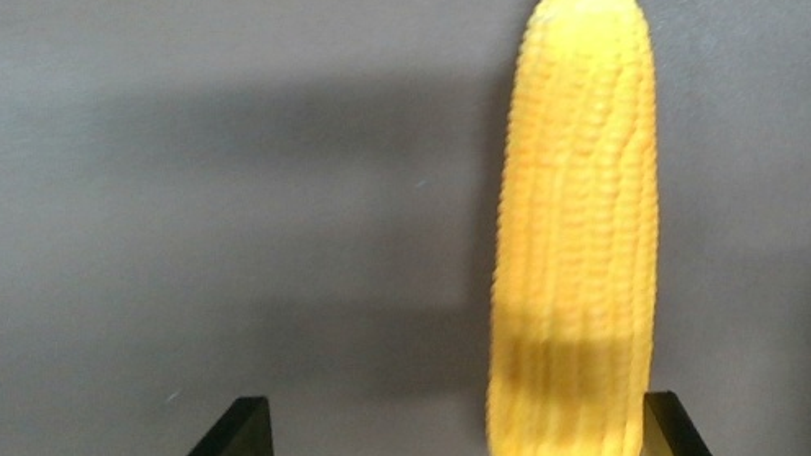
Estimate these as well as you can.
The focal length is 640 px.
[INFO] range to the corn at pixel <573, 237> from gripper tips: 0.053 meters.
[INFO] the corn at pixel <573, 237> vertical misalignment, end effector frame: Up 0.042 meters.
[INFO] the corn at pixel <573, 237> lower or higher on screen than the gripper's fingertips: Higher.
